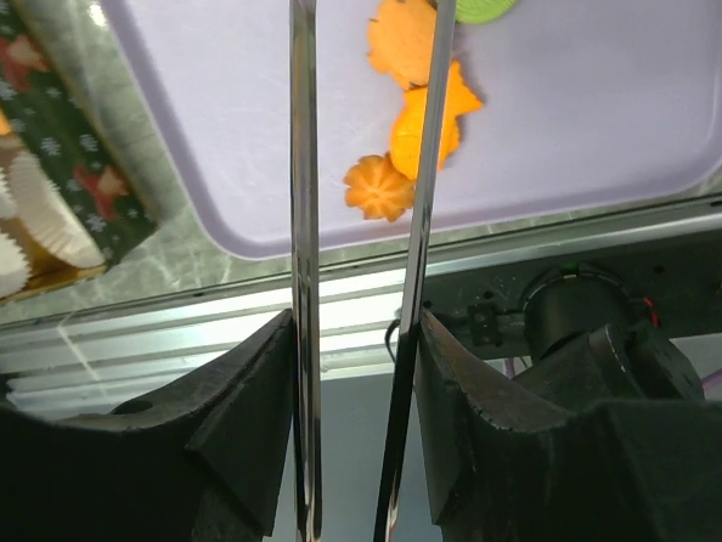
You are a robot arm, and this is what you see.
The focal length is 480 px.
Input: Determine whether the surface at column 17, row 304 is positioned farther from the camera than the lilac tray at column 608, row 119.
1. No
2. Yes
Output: 2
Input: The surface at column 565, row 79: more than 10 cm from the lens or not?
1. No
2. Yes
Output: 2
